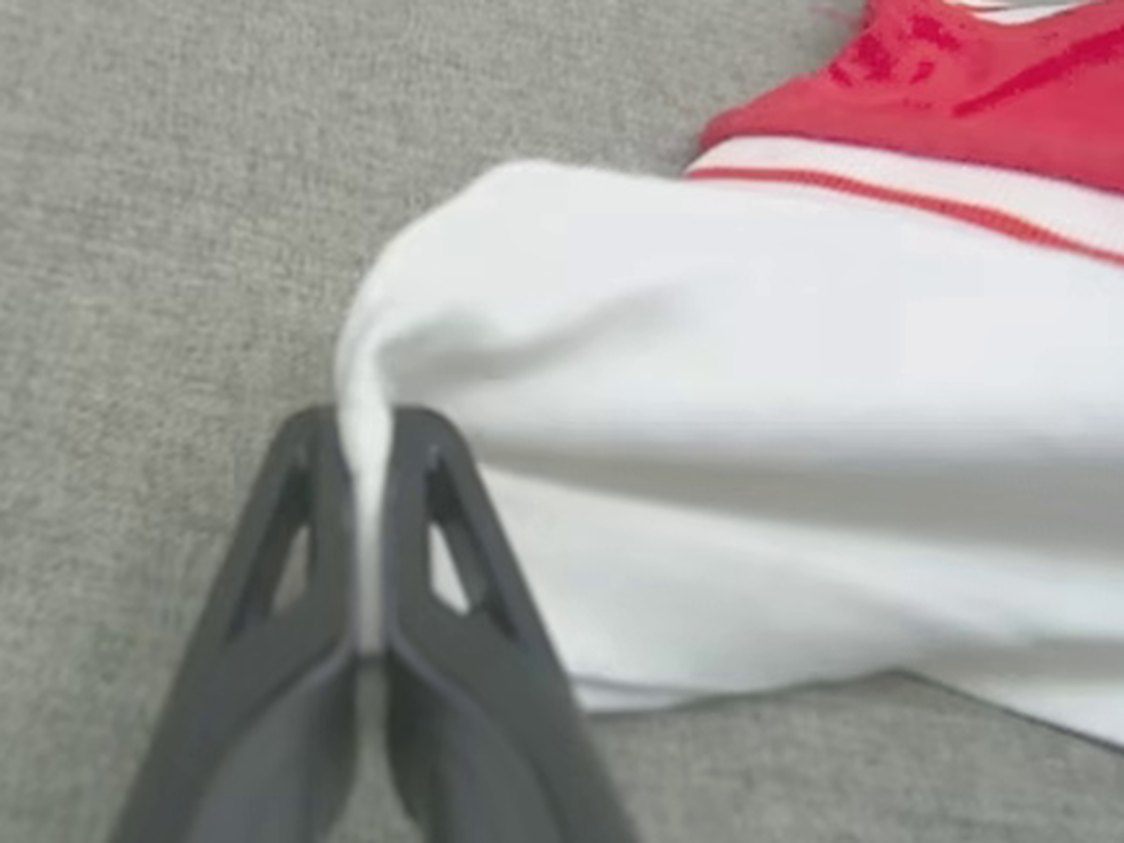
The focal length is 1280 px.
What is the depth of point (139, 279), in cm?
14.2
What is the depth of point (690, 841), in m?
0.119
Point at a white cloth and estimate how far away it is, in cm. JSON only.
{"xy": [880, 443], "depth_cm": 11.6}
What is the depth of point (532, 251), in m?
0.115
